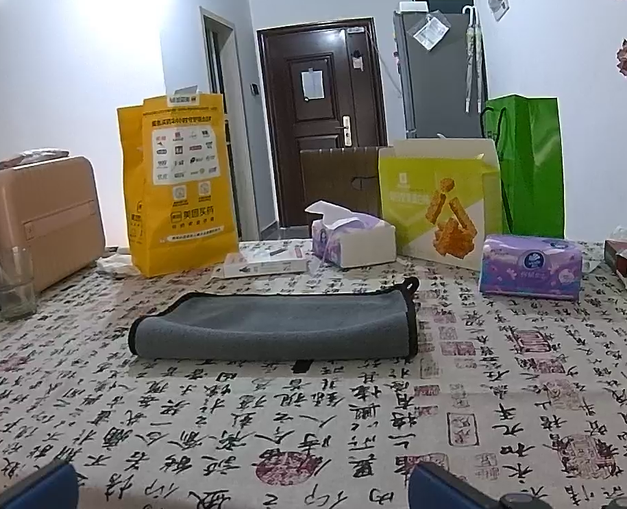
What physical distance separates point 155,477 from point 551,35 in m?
1.890

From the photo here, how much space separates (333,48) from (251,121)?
1.160m

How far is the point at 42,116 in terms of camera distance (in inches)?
123.72

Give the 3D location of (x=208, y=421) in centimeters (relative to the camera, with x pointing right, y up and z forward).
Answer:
(-8.2, -13.1, 38.0)

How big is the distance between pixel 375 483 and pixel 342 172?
133.0 cm

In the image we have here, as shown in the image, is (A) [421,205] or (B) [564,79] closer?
(A) [421,205]

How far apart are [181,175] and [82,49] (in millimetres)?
2848

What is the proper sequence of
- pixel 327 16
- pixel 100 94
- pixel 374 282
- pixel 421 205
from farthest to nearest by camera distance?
pixel 327 16, pixel 100 94, pixel 421 205, pixel 374 282

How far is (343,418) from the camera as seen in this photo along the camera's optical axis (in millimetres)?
378

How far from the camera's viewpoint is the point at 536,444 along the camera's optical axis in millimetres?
320

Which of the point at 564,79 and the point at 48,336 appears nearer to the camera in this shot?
the point at 48,336

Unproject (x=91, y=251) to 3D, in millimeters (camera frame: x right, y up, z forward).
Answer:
(-452, 17, 979)

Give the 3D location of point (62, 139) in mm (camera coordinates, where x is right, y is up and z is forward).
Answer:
(-1689, 856, 3160)

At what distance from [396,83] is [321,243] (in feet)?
14.777

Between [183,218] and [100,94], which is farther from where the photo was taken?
[100,94]

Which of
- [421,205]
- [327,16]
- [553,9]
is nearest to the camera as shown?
[421,205]

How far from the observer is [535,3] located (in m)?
1.704

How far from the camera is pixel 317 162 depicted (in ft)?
5.175

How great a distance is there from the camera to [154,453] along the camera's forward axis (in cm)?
34.0

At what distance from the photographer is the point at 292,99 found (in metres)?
5.170

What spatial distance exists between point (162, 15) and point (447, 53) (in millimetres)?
1872

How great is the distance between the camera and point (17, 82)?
3.115 metres

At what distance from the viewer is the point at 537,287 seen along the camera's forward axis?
610mm
